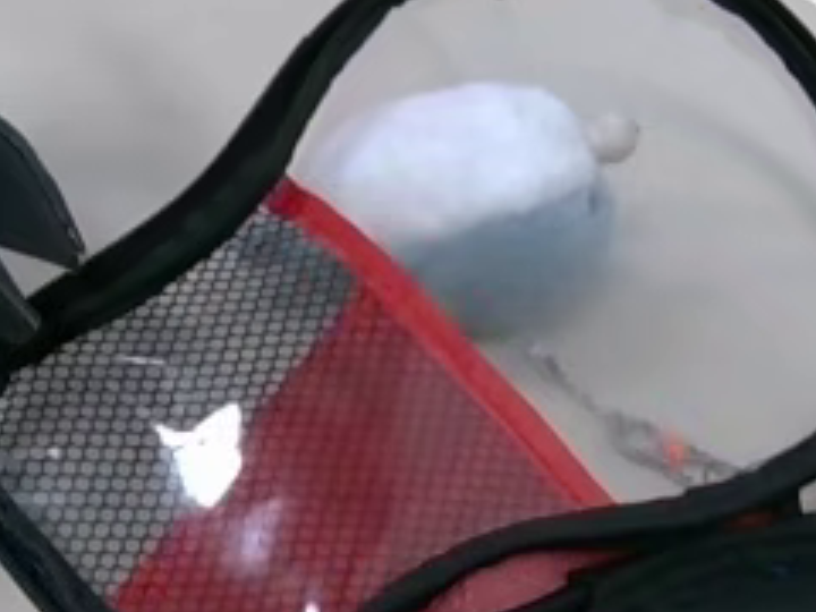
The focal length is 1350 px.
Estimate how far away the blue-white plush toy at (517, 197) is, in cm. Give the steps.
True size: about 7.2 cm
Edge pixels: (406, 98), (601, 272)
Apparent size = sqrt((601 - 406)^2 + (272 - 98)^2) = 261 px
Depth = focal length * true size / apparent size = 1350 * 7.2 / 261 = 37.2 cm
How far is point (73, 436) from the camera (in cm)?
30.0
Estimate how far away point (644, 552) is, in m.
0.28
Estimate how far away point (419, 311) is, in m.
0.32
